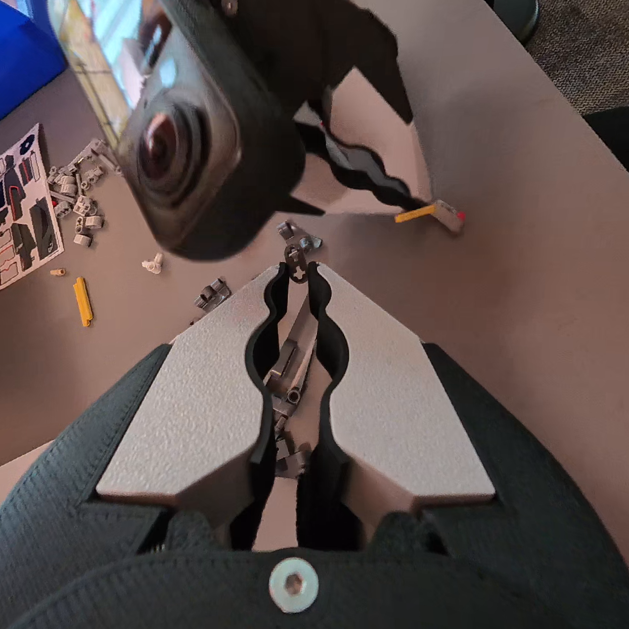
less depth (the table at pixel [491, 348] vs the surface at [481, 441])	The surface at [481, 441].
